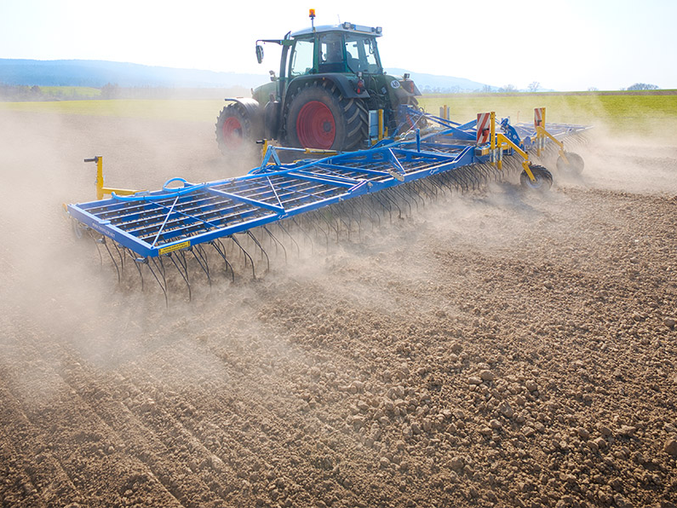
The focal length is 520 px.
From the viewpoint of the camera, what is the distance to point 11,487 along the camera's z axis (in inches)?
80.1

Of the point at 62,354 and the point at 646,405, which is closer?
the point at 646,405

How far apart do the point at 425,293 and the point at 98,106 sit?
1385 inches

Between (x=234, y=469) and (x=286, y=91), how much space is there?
625 cm

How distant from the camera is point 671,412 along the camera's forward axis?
2.44 m

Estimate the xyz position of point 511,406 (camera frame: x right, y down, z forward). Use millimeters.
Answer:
(819, 722, 2487)

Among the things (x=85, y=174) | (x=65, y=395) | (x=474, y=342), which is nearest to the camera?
(x=65, y=395)

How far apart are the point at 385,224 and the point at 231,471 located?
11.8ft

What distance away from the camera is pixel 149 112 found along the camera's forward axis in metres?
27.8

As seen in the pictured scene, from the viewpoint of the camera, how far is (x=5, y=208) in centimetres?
624

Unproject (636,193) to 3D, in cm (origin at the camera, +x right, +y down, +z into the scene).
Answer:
(373, -75, 659)

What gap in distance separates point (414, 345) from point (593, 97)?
3290 cm

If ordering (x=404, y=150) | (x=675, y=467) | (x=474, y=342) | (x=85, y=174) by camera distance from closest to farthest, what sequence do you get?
(x=675, y=467)
(x=474, y=342)
(x=404, y=150)
(x=85, y=174)

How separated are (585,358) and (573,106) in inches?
889

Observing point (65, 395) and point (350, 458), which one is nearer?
point (350, 458)

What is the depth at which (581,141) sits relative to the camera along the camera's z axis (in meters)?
9.75

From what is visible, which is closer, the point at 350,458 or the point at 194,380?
the point at 350,458

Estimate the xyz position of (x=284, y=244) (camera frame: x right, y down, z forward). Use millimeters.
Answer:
(-483, -88, 4651)

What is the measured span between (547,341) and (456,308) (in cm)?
62

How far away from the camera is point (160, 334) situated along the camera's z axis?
3.17 metres

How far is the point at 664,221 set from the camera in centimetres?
536

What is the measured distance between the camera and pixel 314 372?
2760 mm

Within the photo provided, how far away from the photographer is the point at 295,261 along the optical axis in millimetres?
4353
